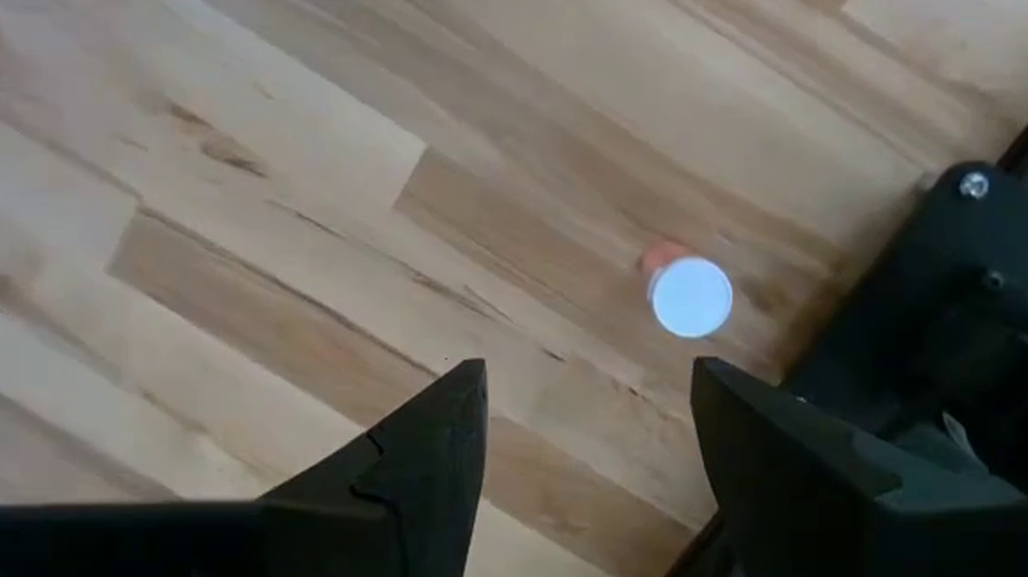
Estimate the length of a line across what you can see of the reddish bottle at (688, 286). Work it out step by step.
Real span: about 2.6 cm
Edge pixels: (651, 305), (722, 269)
Span in pixels = sqrt((722 - 651)^2 + (305 - 269)^2) = 80 px
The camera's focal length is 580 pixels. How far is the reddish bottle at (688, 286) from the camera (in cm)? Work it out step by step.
Depth = focal length * real span / span in pixels = 580 * 2.6 / 80 = 18.9 cm
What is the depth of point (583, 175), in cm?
24.8
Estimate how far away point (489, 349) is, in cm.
26.8
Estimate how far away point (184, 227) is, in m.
0.263
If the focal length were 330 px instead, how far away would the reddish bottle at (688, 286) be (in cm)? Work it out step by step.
Depth = focal length * real span / span in pixels = 330 * 2.6 / 80 = 10.7 cm
